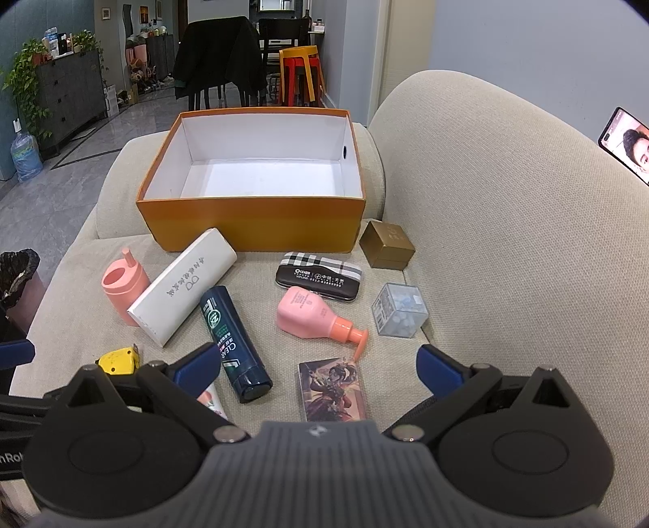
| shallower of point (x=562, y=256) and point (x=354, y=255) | Point (x=562, y=256). |
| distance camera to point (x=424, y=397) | 30.0cm. |
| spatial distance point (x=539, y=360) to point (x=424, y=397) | 13.2cm. |
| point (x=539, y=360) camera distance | 21.7cm. |
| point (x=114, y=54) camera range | 259.0cm. |
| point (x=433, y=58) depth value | 73.7cm. |
